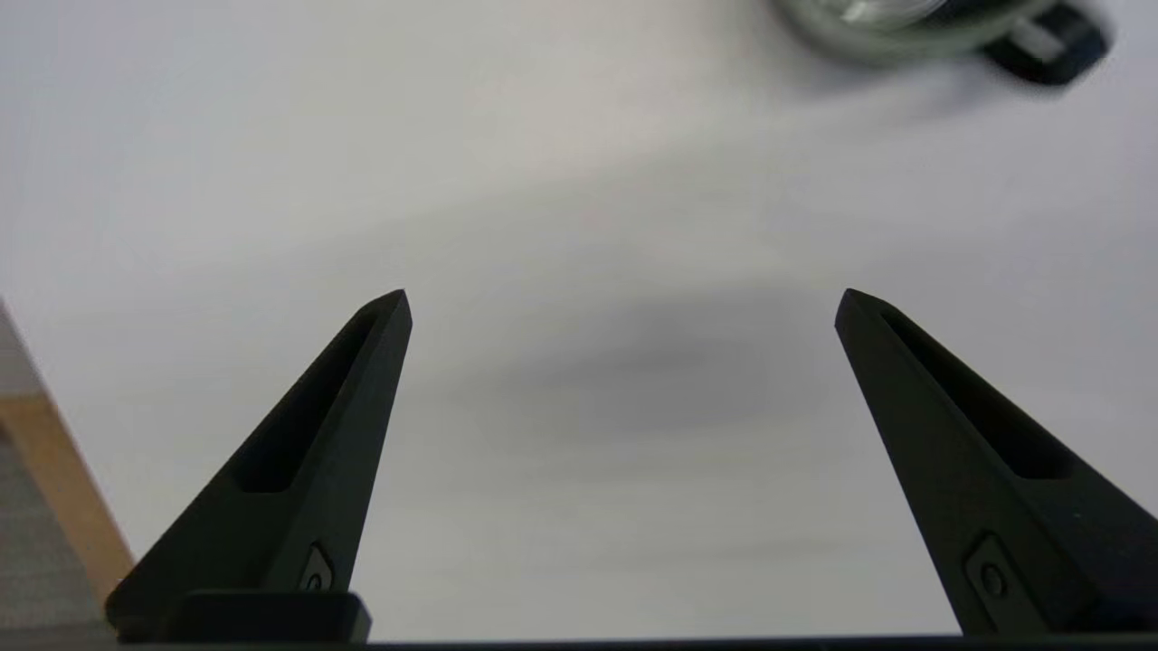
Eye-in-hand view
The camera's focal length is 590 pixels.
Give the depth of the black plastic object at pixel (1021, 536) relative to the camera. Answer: 7.2 cm
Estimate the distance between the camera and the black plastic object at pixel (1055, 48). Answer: 14.4 cm
